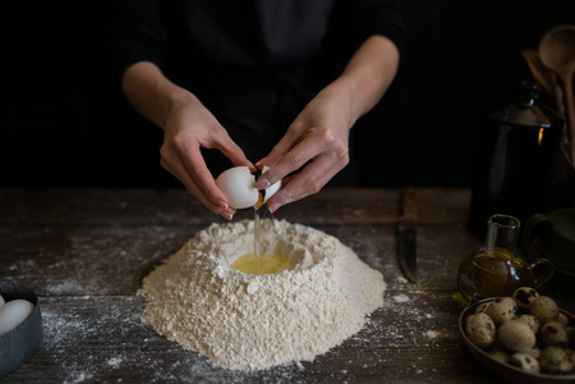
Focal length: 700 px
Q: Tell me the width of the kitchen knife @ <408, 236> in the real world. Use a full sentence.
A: In reality, the kitchen knife @ <408, 236> is 2.4 centimeters wide.
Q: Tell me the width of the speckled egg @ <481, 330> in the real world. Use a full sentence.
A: In reality, the speckled egg @ <481, 330> is 2.6 centimeters wide.
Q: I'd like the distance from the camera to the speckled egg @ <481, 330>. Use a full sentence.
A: Relative to the camera, the speckled egg @ <481, 330> sits at a depth of 63.1 centimeters.
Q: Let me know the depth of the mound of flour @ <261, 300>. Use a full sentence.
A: The scene depth at the mound of flour @ <261, 300> is 68.9 centimeters.
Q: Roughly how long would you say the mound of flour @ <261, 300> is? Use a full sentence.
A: Along its longest axis, the mound of flour @ <261, 300> measures 24.0 centimeters.
